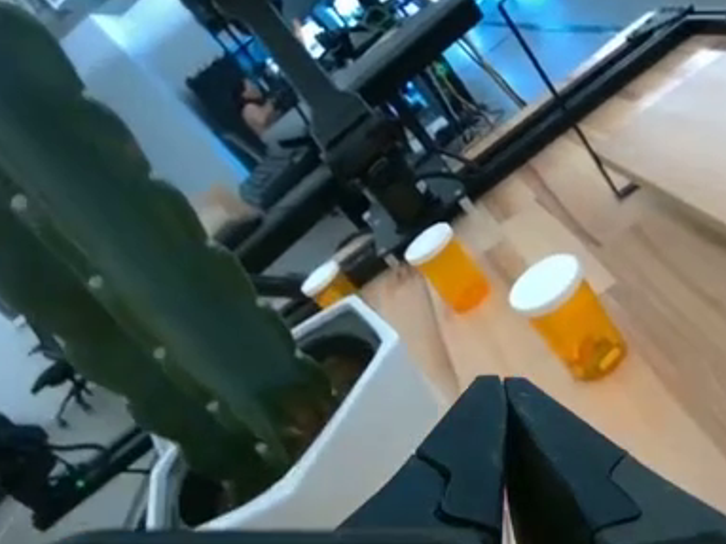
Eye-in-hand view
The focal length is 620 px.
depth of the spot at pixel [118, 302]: 0.21 m
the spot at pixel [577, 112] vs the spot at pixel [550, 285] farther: The spot at pixel [577, 112]
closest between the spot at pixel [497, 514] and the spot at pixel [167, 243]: The spot at pixel [497, 514]
